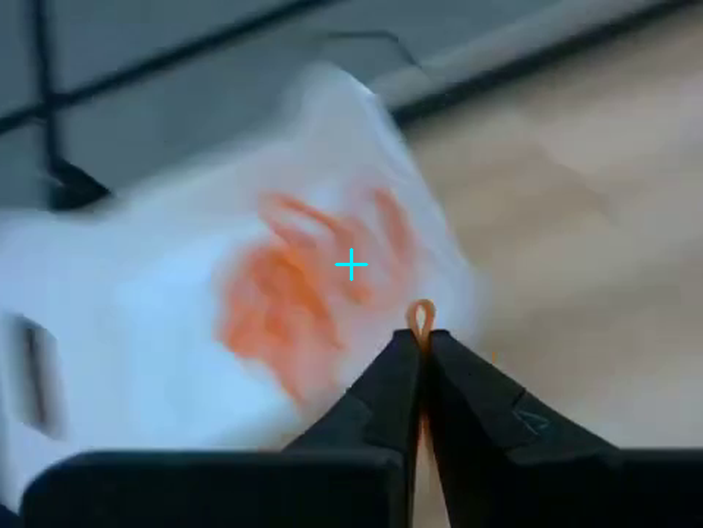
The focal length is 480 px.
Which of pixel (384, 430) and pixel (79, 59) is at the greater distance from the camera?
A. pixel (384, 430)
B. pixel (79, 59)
B. pixel (79, 59)
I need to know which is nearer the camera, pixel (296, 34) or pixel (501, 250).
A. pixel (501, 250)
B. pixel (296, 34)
A. pixel (501, 250)
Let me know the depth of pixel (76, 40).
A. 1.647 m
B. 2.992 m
A. 1.647 m
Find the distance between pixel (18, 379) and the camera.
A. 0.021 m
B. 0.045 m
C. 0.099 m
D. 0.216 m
D. 0.216 m
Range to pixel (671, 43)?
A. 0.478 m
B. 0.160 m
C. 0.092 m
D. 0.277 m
D. 0.277 m
